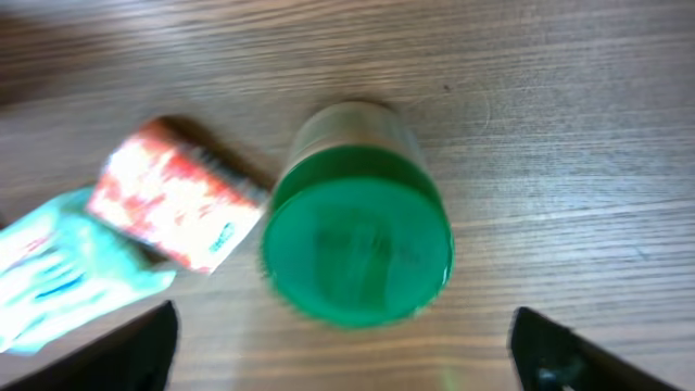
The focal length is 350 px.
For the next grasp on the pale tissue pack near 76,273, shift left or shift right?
Hmm, left.
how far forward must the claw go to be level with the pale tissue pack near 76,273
8.7cm.
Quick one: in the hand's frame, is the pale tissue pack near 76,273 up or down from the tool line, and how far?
It's 5.1cm down.
